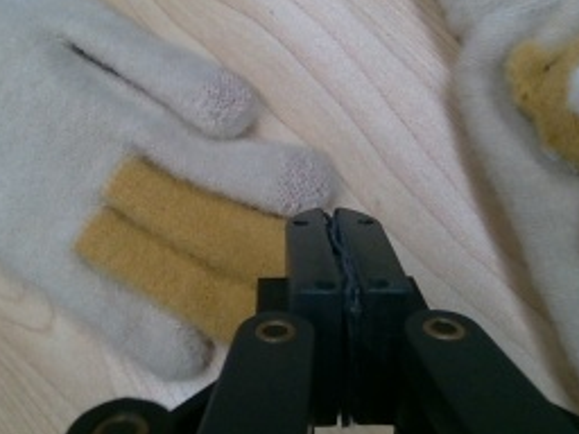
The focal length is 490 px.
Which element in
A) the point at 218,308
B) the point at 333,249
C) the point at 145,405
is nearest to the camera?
the point at 145,405

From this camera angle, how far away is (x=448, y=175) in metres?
0.15

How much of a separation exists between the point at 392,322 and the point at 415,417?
0.046 ft

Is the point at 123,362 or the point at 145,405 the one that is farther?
the point at 123,362

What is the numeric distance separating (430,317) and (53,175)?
0.12 metres

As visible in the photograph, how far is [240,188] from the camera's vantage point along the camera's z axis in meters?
0.15

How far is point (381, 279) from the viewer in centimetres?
8.0

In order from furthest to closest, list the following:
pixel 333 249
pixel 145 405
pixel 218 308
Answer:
pixel 218 308
pixel 333 249
pixel 145 405

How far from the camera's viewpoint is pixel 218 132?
0.500 ft

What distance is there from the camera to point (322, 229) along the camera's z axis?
0.10 meters

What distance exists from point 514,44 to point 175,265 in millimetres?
121

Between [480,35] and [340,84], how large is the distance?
1.82 inches

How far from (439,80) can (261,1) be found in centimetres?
6.6

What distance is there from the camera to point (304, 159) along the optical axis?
154 mm

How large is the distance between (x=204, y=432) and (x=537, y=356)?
0.12 meters

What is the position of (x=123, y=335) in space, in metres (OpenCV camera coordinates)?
(-0.048, 0.035, 0.142)

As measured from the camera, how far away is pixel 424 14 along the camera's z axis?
16.4cm

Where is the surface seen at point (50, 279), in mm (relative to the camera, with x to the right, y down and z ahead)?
(-70, 18, 144)

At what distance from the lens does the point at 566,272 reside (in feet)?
0.45

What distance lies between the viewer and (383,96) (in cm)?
15.9

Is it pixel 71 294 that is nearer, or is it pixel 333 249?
pixel 333 249

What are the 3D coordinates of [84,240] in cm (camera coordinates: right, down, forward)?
(-6.0, 0.7, 14.2)

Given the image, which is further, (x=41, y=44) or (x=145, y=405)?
(x=41, y=44)
